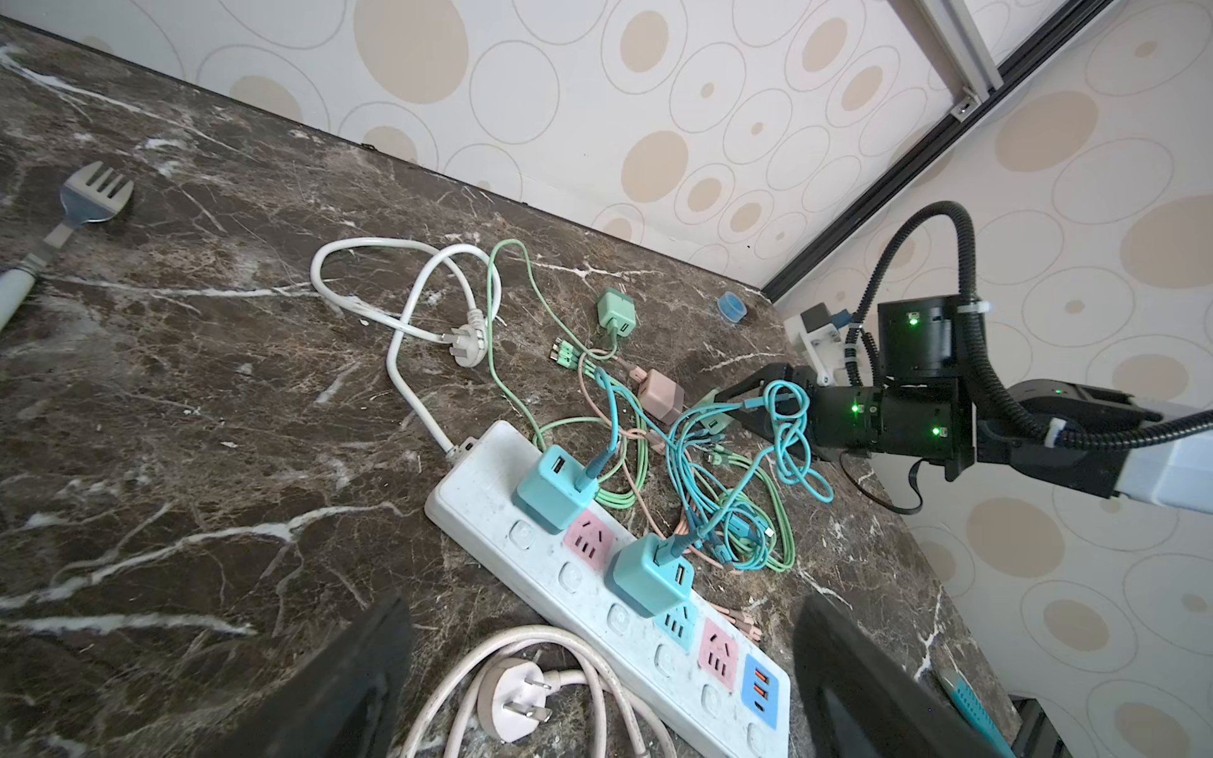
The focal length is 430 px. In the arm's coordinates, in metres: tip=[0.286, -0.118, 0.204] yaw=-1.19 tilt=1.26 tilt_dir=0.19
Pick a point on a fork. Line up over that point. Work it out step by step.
Fork: at (103, 187)
Where the gripper would land: (395, 725)
Offset right in the image: about -0.258 m
Offset up in the image: about 0.244 m
Image right, in the arm's axes = (cos(yaw), sin(yaw)) = (cos(-1.19), sin(-1.19)) = (0.372, -0.928)
Image up, in the arm's axes = (-sin(yaw), cos(yaw)) = (0.928, 0.372)
Move = offset right * image right + offset up * image up = -0.258 * (0.372, -0.928) + 0.244 * (0.928, 0.372) = (0.130, 0.330) m
Target = tip + move = (0.286, -0.118) + (0.130, 0.330) = (0.416, 0.212) m
Length of the move = sqrt(0.130^2 + 0.330^2) = 0.355 m
Lined up to begin with (within 0.02 m)? 0.355 >= 0.02, so no
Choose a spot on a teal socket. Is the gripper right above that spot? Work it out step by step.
Teal socket: at (549, 498)
Where the gripper would land: (395, 725)
Offset right in the image: about 0.047 m
Offset up in the image: about 0.102 m
Image right, in the arm's axes = (cos(yaw), sin(yaw)) = (cos(-1.19), sin(-1.19)) = (0.372, -0.928)
Image up, in the arm's axes = (-sin(yaw), cos(yaw)) = (0.928, 0.372)
Move = offset right * image right + offset up * image up = 0.047 * (0.372, -0.928) + 0.102 * (0.928, 0.372) = (0.112, -0.006) m
Target = tip + move = (0.286, -0.118) + (0.112, -0.006) = (0.398, -0.124) m
Length of the move = sqrt(0.112^2 + (-0.006)^2) = 0.112 m
Lined up (within 0.02 m)? 0.112 >= 0.02, so no
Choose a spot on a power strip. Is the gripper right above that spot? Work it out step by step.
Power strip: at (718, 690)
Where the gripper would land: (395, 725)
Offset right in the image: about 0.202 m
Offset up in the image: about 0.024 m
Image right, in the arm's axes = (cos(yaw), sin(yaw)) = (cos(-1.19), sin(-1.19)) = (0.372, -0.928)
Image up, in the arm's axes = (-sin(yaw), cos(yaw)) = (0.928, 0.372)
Move = offset right * image right + offset up * image up = 0.202 * (0.372, -0.928) + 0.024 * (0.928, 0.372) = (0.097, -0.179) m
Target = tip + move = (0.286, -0.118) + (0.097, -0.179) = (0.383, -0.297) m
Length of the move = sqrt(0.097^2 + (-0.179)^2) = 0.204 m
Lined up (within 0.02 m)? 0.204 >= 0.02, so no
